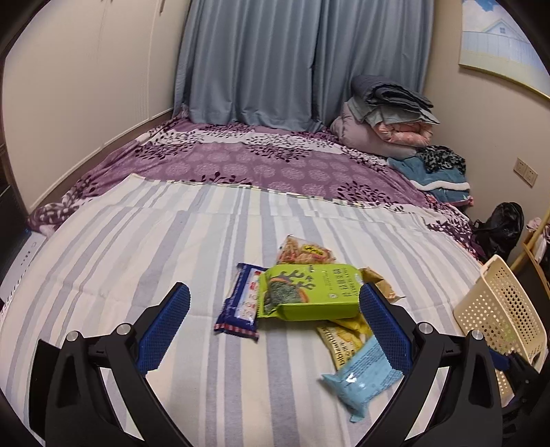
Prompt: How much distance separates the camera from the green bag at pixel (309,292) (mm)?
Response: Roughly 245 millimetres from the viewpoint.

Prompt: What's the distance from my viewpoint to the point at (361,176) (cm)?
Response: Roughly 93.5 centimetres from the viewpoint.

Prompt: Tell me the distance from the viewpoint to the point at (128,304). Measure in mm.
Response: That's 232 millimetres.

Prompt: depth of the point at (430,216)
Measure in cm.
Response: Estimated at 76.3 centimetres.

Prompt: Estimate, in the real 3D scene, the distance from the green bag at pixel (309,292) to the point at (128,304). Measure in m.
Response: Just about 0.250 metres.

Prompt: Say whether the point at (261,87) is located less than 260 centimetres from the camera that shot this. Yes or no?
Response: yes

